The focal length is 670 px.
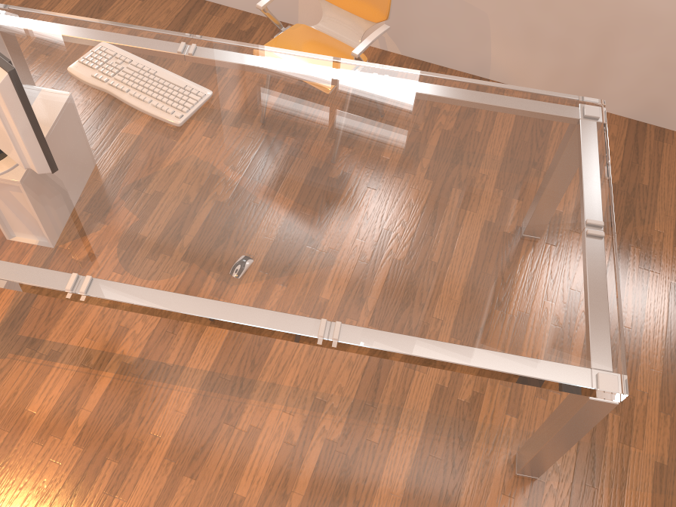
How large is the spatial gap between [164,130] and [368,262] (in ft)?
2.60

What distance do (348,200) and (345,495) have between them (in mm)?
997

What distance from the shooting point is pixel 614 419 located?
8.03 ft

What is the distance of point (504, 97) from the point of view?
2278 millimetres

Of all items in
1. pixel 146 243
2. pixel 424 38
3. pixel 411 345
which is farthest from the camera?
pixel 424 38

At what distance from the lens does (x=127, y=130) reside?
209 centimetres

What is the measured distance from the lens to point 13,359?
7.98 ft

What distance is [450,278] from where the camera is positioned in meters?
1.85

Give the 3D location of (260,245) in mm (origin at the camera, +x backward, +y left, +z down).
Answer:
(-1877, 217, -22)

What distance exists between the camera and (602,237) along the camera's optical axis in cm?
197

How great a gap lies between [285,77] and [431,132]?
0.53 m

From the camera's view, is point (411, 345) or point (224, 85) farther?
point (224, 85)

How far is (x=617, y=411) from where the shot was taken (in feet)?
8.09

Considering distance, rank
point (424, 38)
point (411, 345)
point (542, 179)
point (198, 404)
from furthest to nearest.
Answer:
point (424, 38), point (198, 404), point (542, 179), point (411, 345)

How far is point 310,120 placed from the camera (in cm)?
216

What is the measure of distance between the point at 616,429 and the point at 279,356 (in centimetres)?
125

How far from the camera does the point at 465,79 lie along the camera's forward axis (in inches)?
91.4

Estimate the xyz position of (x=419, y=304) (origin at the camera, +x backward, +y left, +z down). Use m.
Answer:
(-1.80, -0.22, 0.14)

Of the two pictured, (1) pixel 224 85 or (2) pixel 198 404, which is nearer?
(1) pixel 224 85

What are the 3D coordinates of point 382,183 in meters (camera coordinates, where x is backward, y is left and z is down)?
(-2.03, -0.14, -0.21)

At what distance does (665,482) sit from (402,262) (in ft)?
4.28

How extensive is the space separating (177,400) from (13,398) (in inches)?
22.7

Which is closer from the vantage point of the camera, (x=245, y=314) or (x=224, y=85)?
(x=245, y=314)
